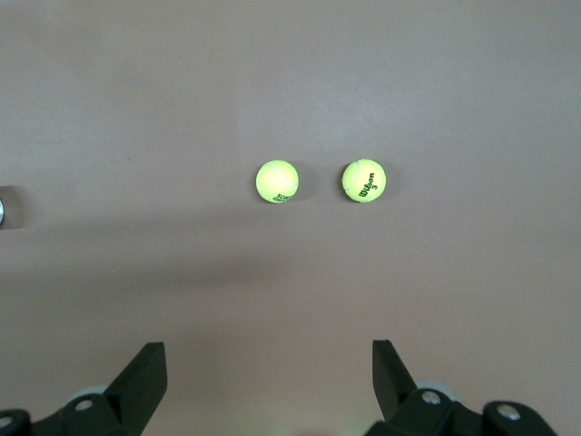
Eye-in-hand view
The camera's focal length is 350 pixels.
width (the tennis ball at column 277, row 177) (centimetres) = 6.5
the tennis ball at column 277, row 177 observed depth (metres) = 0.534
